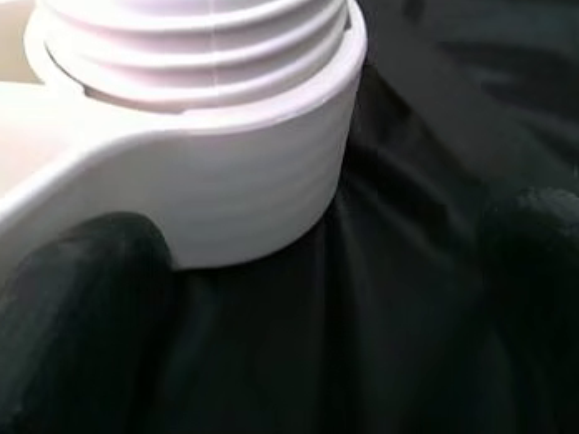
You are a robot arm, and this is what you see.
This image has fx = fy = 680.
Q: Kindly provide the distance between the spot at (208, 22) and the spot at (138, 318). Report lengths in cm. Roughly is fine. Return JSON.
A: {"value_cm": 4}
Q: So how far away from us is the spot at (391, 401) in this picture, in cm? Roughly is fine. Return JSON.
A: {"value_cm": 11}
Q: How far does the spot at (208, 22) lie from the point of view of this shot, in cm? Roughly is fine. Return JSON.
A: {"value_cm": 9}
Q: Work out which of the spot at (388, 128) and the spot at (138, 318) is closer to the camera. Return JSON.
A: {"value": "spot at (138, 318)"}
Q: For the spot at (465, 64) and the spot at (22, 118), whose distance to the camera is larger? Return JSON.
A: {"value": "spot at (465, 64)"}
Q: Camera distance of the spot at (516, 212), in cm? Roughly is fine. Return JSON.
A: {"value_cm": 9}
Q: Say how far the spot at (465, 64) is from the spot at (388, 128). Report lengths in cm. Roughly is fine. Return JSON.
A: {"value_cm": 4}
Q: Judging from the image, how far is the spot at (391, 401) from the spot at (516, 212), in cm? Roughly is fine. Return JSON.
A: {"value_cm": 4}
